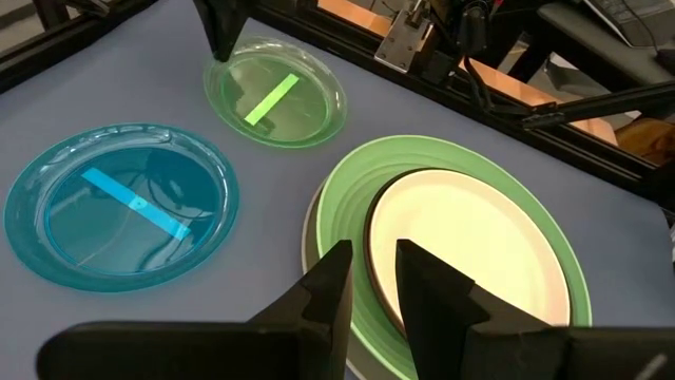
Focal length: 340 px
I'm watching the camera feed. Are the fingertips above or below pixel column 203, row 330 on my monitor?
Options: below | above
above
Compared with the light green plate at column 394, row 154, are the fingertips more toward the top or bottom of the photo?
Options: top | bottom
bottom
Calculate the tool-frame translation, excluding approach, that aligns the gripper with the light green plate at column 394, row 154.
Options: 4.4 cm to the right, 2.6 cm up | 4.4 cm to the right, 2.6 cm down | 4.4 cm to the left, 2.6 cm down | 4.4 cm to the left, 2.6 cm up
4.4 cm to the right, 2.6 cm down
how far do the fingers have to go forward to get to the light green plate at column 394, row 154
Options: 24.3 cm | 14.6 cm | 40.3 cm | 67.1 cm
24.3 cm
